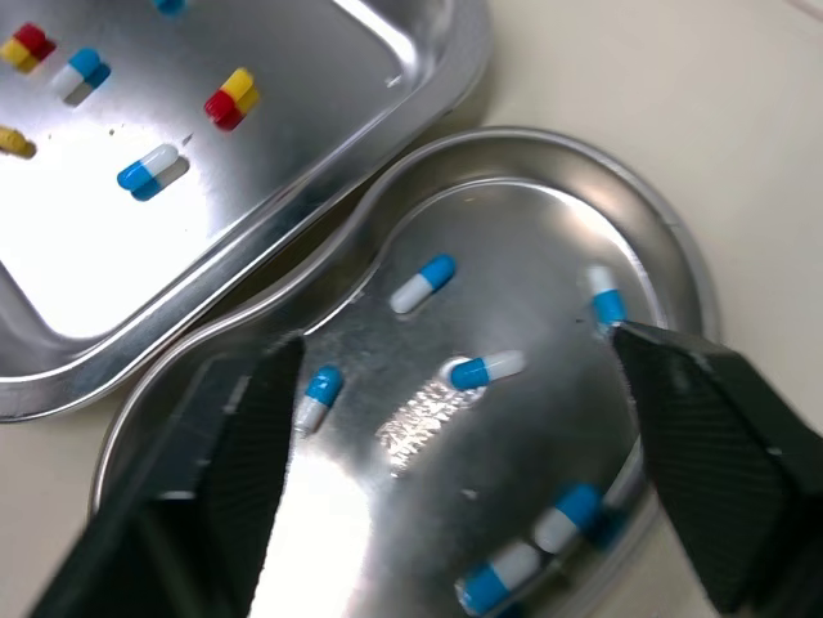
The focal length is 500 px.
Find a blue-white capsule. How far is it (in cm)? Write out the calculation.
Pixel: (472, 374)
Opposite edges: (450, 380), (524, 359)
Size in pixels = sqrt((524 - 450)**2 + (380 - 359)**2) = 77 px
Real size ~ 2.3 cm
Distance from the camera = focal length * real size / size in pixels = 500 * 2.3 / 77 = 14.9 cm
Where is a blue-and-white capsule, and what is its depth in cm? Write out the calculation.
Pixel: (439, 271)
Opposite edges: (394, 311), (453, 259)
Size in pixels = sqrt((453 - 394)**2 + (311 - 259)**2) = 79 px
Real size ~ 2.4 cm
Distance from the camera = focal length * real size / size in pixels = 500 * 2.4 / 79 = 15.2 cm
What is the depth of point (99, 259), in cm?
16.8
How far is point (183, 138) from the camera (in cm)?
18.2
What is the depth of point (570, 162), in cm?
15.3
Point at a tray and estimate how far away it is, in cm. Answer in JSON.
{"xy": [107, 271], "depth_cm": 16.7}
